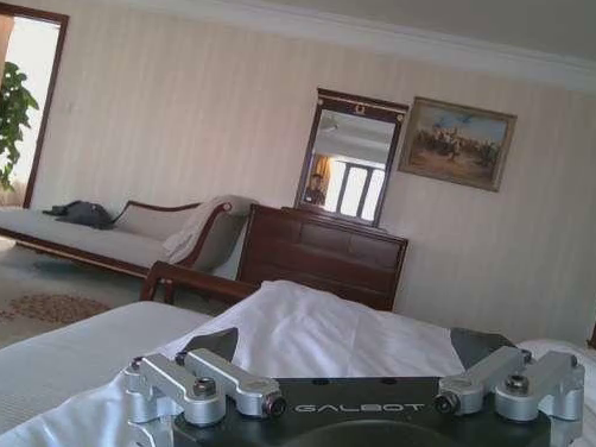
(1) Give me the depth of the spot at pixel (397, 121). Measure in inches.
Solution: about 144.7 in
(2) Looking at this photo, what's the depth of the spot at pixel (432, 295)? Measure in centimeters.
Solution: about 365.8 cm
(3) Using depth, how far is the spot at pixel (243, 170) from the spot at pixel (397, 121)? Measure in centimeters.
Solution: about 130.4 cm
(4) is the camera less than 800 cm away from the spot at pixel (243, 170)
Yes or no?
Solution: yes
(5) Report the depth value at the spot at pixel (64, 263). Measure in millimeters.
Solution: about 3939 mm
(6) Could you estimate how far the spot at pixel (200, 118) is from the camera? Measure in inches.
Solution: about 156.7 in
